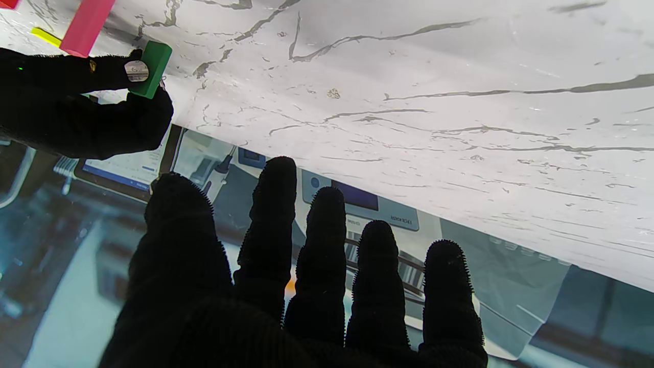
pixel (441, 75) depth from viewpoint:
5 in.
additional distance pixel (59, 209) beyond pixel (444, 289):
28 in.
proximity winner pixel (211, 22) vs pixel (640, 270):
Pixel (211, 22).
pixel (36, 260) z distance from camera:
32 in.
